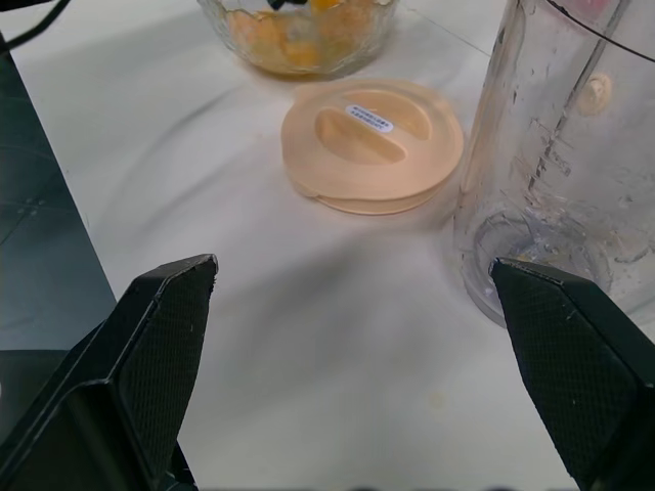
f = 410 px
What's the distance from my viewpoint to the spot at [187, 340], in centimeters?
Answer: Roughly 8.0 cm.
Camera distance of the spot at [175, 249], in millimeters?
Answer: Roughly 252 mm.
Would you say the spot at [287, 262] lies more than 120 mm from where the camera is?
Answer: Yes.
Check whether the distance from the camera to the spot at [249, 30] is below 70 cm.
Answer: Yes.
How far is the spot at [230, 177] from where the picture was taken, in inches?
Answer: Roughly 11.3 in.
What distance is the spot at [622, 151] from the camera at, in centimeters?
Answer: Roughly 10.9 cm.
